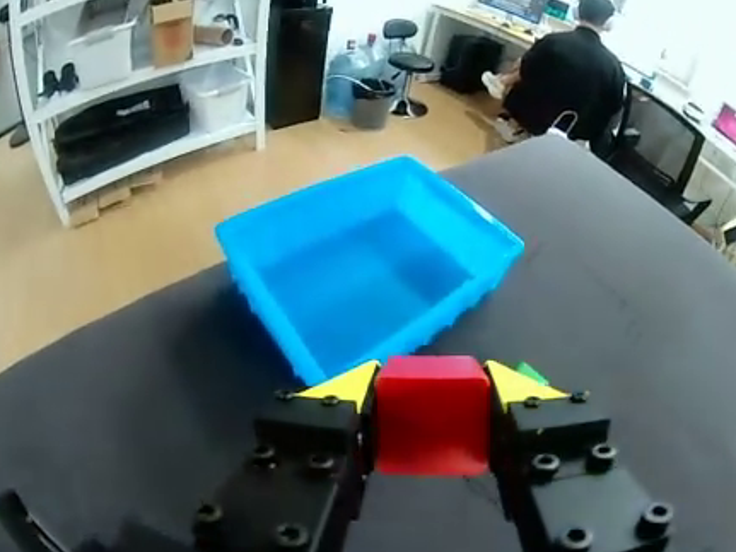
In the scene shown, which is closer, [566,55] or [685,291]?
[685,291]

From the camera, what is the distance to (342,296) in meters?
0.337

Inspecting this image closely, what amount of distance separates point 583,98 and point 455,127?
0.978 metres

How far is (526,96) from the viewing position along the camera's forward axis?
5.145 ft

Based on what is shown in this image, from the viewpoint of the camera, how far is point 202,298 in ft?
1.053

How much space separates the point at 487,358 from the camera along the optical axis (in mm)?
310

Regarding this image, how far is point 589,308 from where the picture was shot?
358mm

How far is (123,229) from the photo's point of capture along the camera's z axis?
127.5 centimetres

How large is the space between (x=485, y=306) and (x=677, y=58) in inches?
117.97

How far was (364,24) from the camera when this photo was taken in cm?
194.2

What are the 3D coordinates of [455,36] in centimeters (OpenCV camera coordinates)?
(63.1, -189.0, 233.4)

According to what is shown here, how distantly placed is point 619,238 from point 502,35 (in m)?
2.178

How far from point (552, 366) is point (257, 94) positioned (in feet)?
5.663

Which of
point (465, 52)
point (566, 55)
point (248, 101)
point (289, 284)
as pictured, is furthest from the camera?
point (465, 52)

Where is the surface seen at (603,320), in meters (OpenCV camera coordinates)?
(0.265, 0.059, 0.347)

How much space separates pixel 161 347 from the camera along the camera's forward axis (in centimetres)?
28.1

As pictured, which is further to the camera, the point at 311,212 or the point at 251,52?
the point at 251,52

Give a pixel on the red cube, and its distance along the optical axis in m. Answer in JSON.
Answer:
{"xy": [431, 414], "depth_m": 0.095}

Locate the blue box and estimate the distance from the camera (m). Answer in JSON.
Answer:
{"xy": [368, 264], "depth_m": 0.365}
